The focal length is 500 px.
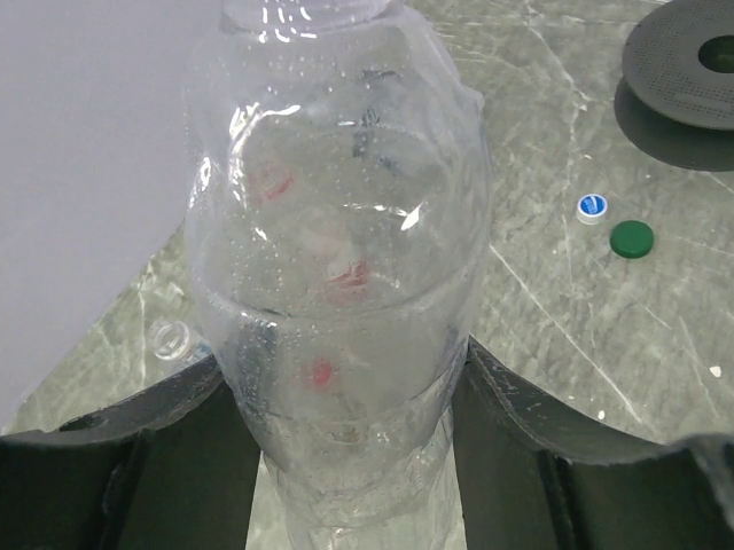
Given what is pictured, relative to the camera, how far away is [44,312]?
2.011ft

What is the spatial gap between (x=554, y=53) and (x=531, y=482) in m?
0.693

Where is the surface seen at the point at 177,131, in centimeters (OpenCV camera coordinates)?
(-24.1, -18.3, 63.6)

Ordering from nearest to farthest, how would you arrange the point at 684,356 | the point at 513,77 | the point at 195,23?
1. the point at 684,356
2. the point at 195,23
3. the point at 513,77

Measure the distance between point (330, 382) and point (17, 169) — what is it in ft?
1.917

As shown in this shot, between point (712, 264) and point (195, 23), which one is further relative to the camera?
point (195, 23)

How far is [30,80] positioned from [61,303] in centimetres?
26.4

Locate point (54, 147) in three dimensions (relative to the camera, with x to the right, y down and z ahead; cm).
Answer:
(-33.6, -13.7, 54.1)

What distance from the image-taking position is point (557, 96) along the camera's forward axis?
0.607 meters

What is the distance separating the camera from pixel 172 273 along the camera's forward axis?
66.1cm

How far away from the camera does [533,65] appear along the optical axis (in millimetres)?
641

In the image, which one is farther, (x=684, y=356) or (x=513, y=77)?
(x=513, y=77)

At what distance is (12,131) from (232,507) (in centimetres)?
55.3

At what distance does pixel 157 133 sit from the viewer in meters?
0.620

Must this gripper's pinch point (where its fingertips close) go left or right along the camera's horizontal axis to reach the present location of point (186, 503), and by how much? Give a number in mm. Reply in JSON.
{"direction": "left", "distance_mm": 28}

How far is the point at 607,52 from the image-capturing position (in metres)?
0.616

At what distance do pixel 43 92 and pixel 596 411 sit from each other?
2.044 feet

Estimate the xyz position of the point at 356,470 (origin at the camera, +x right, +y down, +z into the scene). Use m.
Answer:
(-0.002, 0.036, 0.092)

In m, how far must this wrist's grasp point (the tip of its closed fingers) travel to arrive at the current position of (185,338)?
0.513

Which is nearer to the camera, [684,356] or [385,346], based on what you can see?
[385,346]

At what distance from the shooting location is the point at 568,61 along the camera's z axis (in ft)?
2.060

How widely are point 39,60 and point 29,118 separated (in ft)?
0.193

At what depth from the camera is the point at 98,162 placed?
1.912ft

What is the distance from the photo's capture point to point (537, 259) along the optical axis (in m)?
0.520

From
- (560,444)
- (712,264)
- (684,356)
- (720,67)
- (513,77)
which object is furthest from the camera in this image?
(513,77)

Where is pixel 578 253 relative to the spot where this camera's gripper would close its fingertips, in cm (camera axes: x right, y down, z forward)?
(22.2, -4.1, 36.0)

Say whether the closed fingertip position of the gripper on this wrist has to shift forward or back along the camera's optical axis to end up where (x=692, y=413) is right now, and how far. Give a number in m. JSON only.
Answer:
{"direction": "forward", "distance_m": 0.266}
